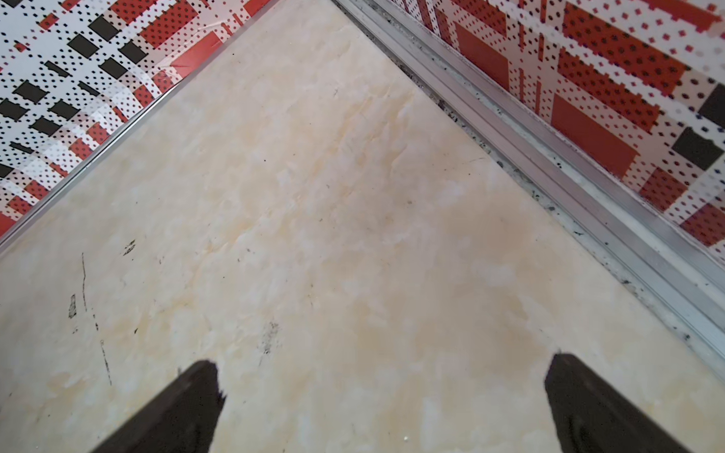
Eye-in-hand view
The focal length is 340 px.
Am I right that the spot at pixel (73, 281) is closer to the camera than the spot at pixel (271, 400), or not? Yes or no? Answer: No.
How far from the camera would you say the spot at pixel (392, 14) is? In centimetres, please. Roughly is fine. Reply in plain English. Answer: Measured from the camera, the spot at pixel (392, 14) is 37cm away.
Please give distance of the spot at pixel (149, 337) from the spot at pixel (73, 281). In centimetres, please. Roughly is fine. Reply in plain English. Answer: A straight line from the spot at pixel (149, 337) to the spot at pixel (73, 281) would be 14cm long.
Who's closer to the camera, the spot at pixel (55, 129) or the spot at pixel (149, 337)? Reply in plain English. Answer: Of the spot at pixel (149, 337) and the spot at pixel (55, 129), the one nearer the lens is the spot at pixel (149, 337).
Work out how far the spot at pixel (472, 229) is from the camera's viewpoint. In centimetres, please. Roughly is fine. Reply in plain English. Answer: The spot at pixel (472, 229) has a depth from the camera of 22cm.
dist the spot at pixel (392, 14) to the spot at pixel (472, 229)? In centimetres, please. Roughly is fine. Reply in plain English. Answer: From the spot at pixel (392, 14) to the spot at pixel (472, 229) it is 28cm.
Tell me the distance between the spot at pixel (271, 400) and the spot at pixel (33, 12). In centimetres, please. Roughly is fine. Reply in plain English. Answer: The vector from the spot at pixel (271, 400) to the spot at pixel (33, 12) has a length of 43cm.
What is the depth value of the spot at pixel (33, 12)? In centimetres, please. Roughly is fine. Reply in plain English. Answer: The estimated depth of the spot at pixel (33, 12) from the camera is 35cm.
